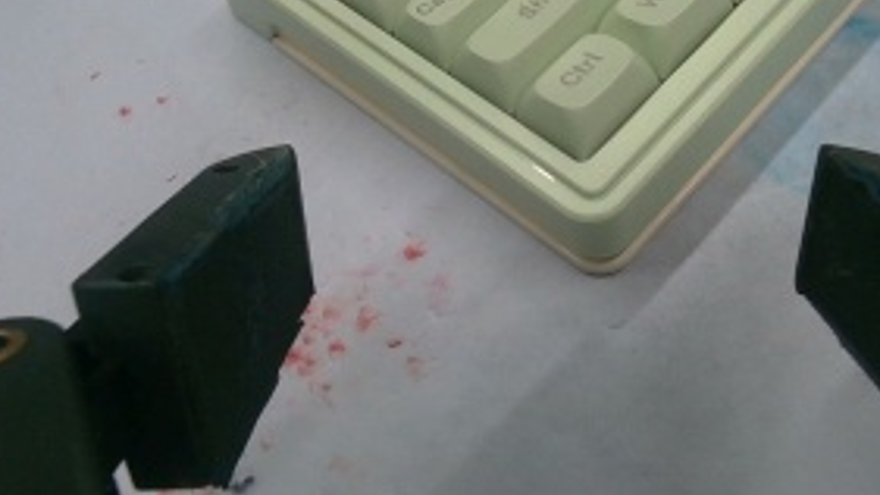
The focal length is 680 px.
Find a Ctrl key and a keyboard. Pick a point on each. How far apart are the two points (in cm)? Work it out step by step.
Ctrl key: pixel (587, 95), depth: about 12.3 cm
Keyboard: pixel (568, 10), depth: about 13.3 cm
Offset in the image plane: about 1.9 cm
Depth offset = 13.3 - 12.3 = 1.0 cm
Total distance = sqrt(offset in the image plane^2 + depth offset^2) = sqrt(1.9^2 + 1.0^2) = 2.1 cm
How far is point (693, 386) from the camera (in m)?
0.12
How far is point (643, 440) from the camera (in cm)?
12.0
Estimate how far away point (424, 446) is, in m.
0.13
